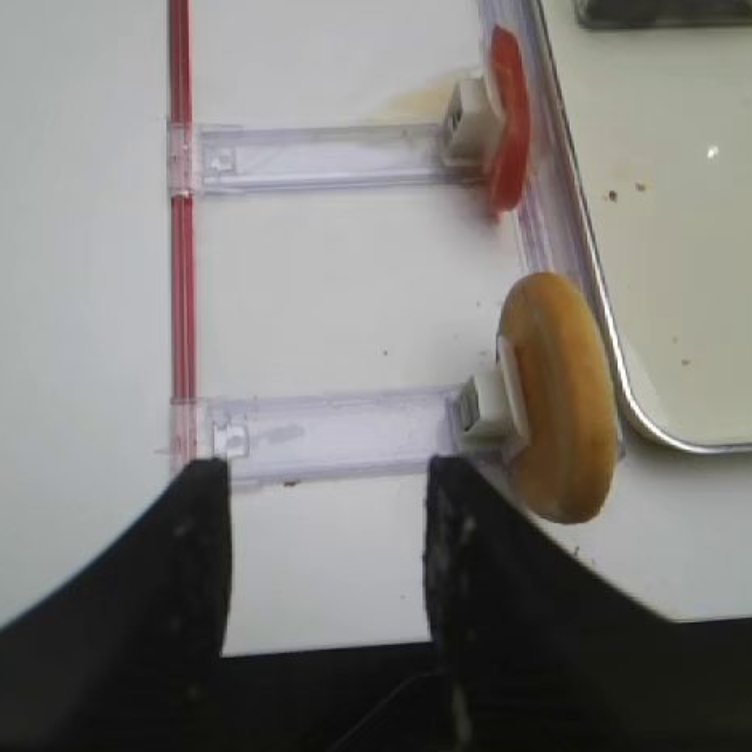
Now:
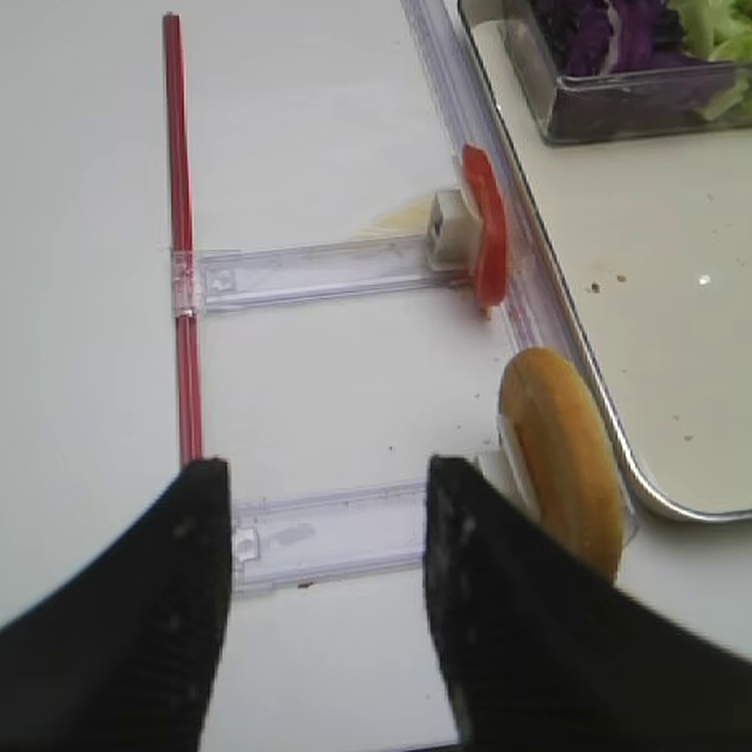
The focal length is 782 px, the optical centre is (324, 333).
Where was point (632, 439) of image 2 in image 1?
[630, 357]
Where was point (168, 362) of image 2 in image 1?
[162, 246]
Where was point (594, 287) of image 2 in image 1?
[611, 195]
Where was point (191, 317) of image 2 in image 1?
[187, 199]
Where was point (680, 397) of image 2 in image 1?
[685, 319]
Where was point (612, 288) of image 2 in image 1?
[629, 197]
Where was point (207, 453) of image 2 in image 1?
[199, 345]
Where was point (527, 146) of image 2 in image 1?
[560, 27]
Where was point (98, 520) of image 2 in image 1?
[87, 406]
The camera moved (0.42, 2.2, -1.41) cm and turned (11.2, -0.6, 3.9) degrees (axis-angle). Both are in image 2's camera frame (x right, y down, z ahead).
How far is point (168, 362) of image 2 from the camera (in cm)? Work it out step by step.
Same point in image 1: (162, 246)
Lens distortion: small
Without the rotation = (162, 246) rotated by (-11.2, 0.6, -3.9) degrees = (170, 410)
Shift in y = 410 - 362 = 48 px
Pixels from centre = 410 - 333 = 77 px
Depth = (focal length * move down - pixels from centre * move ahead) / shift = (782 * 2.2 - 77 * (-1.41)) / 48 = (1720.4 - (-108.57)) / 48 = 1828.97 / 48 = 38.1 cm
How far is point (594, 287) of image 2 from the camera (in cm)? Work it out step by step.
Same point in image 1: (611, 195)
Lens distortion: small
Without the rotation = (611, 195) rotated by (-11.2, 0.6, -3.9) degrees = (610, 330)
Shift in y = 330 - 287 = 43 px
Pixels from centre = 330 - 333 = -3 px
Depth = (focal length * move down - pixels from centre * move ahead) / shift = (782 * 2.2 - (-3) * (-1.41)) / 43 = (1720.4 - 4.23) / 43 = 1716.17 / 43 = 39.9 cm
